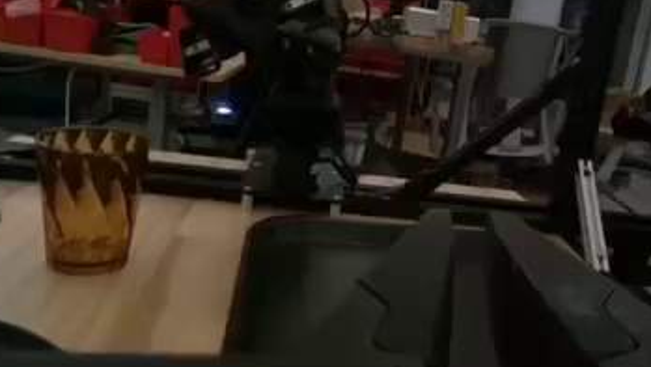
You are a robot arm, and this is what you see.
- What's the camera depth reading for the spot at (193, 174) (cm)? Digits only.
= 84.1
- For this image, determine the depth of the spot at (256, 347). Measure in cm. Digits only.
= 47.5
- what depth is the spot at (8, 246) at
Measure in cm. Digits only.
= 59.8
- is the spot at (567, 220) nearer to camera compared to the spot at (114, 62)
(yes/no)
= yes
